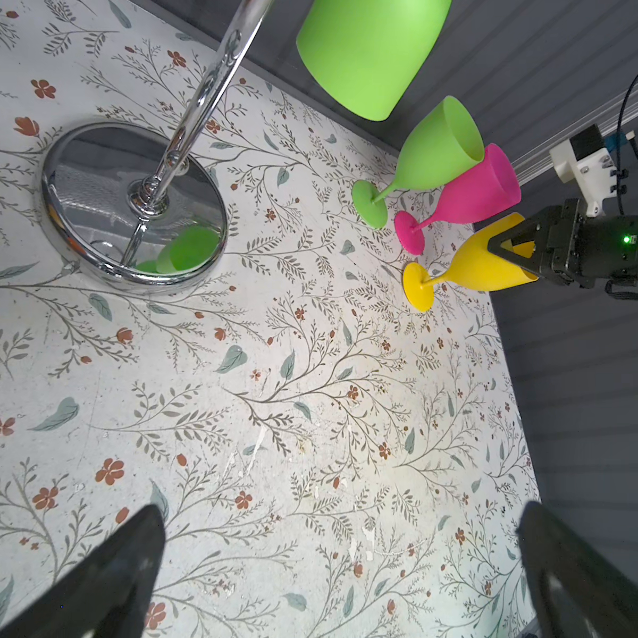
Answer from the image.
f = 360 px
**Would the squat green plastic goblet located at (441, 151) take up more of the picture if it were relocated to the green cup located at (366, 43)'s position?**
Yes

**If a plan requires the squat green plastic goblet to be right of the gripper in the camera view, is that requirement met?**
Yes

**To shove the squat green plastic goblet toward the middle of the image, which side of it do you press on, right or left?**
Right

